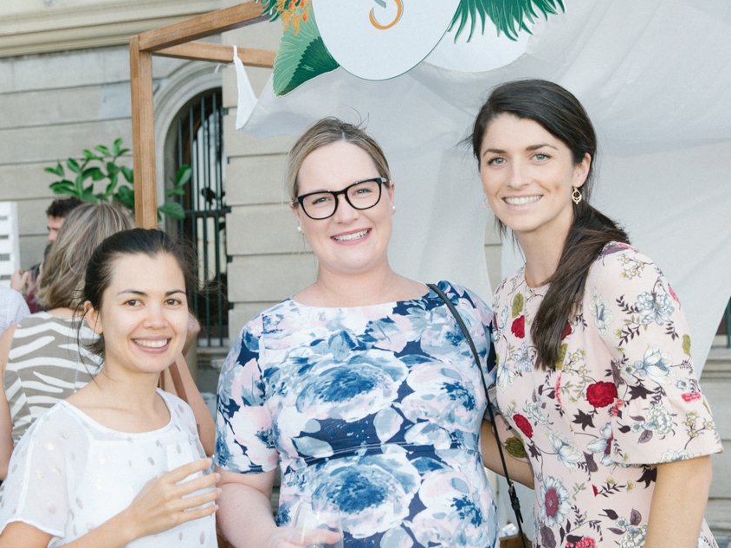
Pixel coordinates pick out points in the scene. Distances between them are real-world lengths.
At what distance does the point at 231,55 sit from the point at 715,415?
501 cm

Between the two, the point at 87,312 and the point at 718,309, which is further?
the point at 718,309

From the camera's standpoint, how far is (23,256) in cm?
1010

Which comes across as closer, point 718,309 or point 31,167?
point 718,309

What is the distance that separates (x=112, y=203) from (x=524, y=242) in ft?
5.25

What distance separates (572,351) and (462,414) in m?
0.31

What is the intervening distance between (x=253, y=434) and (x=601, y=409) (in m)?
0.79

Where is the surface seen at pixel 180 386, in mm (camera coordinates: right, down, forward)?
(-600, 366, 2992)

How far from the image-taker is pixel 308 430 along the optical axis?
6.64 feet

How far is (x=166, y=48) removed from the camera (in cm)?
405

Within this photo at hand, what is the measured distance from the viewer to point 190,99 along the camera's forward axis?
9568 mm

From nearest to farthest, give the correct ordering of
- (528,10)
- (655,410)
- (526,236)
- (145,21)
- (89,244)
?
(655,410) → (526,236) → (528,10) → (89,244) → (145,21)

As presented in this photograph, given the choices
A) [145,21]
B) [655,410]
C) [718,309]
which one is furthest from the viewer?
[145,21]

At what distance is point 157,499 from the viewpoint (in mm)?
1754

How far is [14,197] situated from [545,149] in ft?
30.4

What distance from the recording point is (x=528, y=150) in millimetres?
2033

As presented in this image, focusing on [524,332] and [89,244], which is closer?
[524,332]

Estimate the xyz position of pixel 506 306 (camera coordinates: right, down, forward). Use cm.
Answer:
(33, 8, 216)

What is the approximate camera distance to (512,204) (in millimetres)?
2043

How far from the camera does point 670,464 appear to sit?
1.77 meters

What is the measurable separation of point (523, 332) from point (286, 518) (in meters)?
0.67

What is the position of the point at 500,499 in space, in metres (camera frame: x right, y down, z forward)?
(0.65, 1.09, 4.44)

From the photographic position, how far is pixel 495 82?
3.16 m
